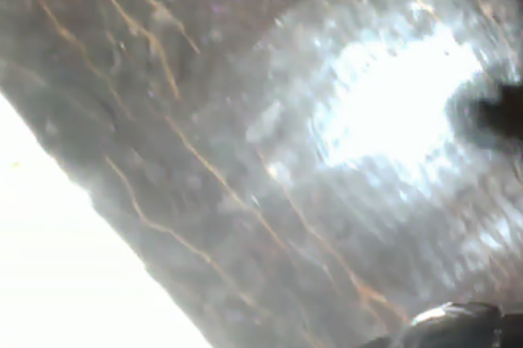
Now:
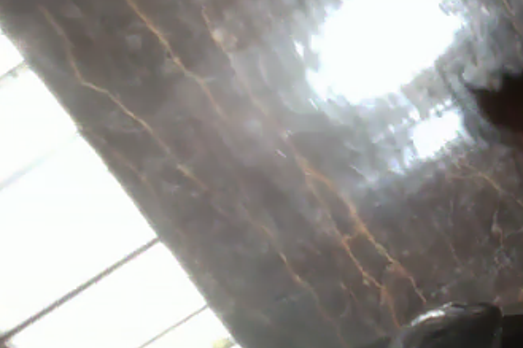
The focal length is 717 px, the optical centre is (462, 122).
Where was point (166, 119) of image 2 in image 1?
[224, 252]
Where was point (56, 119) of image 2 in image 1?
[120, 260]
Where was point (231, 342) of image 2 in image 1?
out of view
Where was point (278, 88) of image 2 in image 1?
[329, 214]
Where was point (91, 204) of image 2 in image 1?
[155, 338]
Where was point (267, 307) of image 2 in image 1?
out of view
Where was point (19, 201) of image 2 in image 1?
[87, 340]
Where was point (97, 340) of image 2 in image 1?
out of view
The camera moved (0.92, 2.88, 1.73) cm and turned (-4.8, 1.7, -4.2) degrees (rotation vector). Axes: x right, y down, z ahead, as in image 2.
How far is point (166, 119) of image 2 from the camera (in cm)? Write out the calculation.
Match in image 1: (224, 252)
Lens distortion: small
Corrected for the turn = (224, 252) rotated by (4.8, -1.7, 4.2) degrees = (196, 173)
Disparity in y = 173 - 119 = 54 px
Pixels from centre = 173 - 122 = 51 px
Depth = (focal length * move down - pixels from centre * move ahead) / disparity = (717 * 2.88 - 51 * 1.73) / 54 = (2064.96 - 88.23) / 54 = 1976.73 / 54 = 36.6 cm
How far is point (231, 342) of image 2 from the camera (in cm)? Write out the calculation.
Match in image 1: out of view, so can't triangulate
Depth by eye ~ 40.6 cm
